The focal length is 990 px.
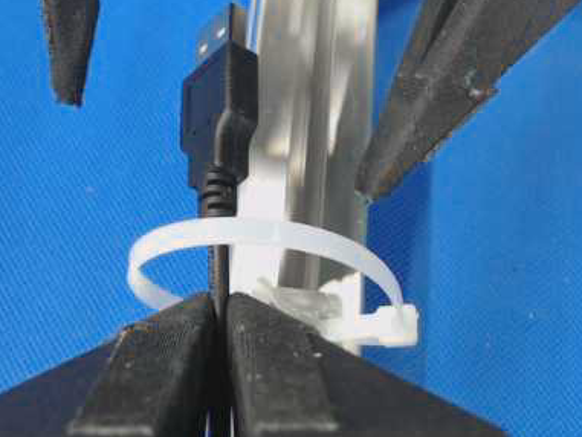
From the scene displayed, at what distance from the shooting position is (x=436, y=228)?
0.835 feet

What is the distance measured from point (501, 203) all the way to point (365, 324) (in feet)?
0.263

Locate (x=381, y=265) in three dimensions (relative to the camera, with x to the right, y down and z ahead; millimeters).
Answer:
(15, 8, 172)

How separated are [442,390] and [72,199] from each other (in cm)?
9.9

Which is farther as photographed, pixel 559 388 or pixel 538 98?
pixel 538 98

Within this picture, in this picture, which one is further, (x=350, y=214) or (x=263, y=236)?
(x=350, y=214)

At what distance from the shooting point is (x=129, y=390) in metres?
0.107

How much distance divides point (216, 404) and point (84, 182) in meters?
0.122

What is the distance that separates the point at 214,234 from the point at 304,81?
0.099 m

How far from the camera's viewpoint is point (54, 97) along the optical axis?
0.829ft

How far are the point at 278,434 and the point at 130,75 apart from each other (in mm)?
181

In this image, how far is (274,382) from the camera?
0.110 meters

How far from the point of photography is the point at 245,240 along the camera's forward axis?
0.150 meters

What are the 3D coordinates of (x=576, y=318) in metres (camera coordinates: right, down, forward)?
(0.071, 0.025, 0.250)

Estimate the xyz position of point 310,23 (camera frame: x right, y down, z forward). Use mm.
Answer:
(5, -48, 248)

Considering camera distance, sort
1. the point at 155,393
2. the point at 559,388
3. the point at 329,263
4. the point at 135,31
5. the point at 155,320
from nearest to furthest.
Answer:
the point at 155,393 → the point at 155,320 → the point at 329,263 → the point at 559,388 → the point at 135,31

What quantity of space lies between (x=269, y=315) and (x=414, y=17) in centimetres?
16.6

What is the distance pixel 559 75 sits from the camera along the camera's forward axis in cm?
28.6

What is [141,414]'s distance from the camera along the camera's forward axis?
0.330ft

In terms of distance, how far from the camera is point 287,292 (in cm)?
20.2

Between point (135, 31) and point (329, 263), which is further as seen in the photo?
point (135, 31)

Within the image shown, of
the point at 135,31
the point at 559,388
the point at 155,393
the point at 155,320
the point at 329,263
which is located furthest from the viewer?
the point at 135,31

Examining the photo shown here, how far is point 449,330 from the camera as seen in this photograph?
0.241 m
